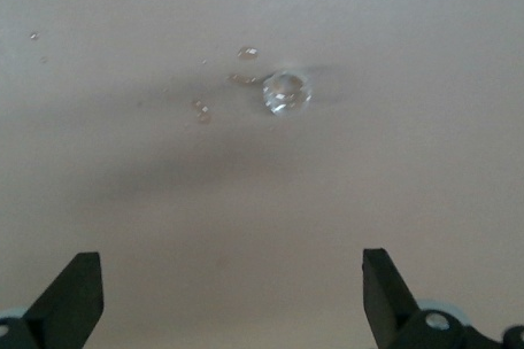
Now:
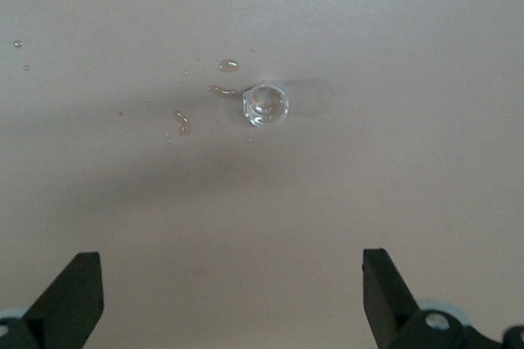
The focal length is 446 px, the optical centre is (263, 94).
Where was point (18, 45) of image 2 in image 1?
[35, 37]
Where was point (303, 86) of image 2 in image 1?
[325, 72]
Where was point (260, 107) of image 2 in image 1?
[281, 94]
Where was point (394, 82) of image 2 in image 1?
[419, 66]
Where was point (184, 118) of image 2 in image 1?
[204, 108]
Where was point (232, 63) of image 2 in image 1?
[251, 51]
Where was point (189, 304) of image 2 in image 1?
[212, 294]
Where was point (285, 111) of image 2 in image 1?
[307, 99]
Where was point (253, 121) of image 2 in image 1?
[274, 109]
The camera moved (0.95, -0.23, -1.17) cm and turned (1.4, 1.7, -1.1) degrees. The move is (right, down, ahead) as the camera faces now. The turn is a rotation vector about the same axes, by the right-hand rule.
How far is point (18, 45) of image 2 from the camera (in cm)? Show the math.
Match in image 1: (35, 37)
Lens distortion: small
Corrected for the turn = (35, 37) rotated by (-1.4, -1.7, 1.1) degrees = (20, 43)
Parallax in x = 20 - 18 = 2 px, too small to triangulate
Depth by eye ≈ 55.6 cm
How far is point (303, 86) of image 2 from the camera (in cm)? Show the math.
Match in image 1: (325, 72)
Lens distortion: small
Corrected for the turn = (325, 72) rotated by (-1.4, -1.7, 1.1) degrees = (312, 84)
Parallax in x = 312 - 303 = 9 px, too small to triangulate
Depth by eye ≈ 56.1 cm
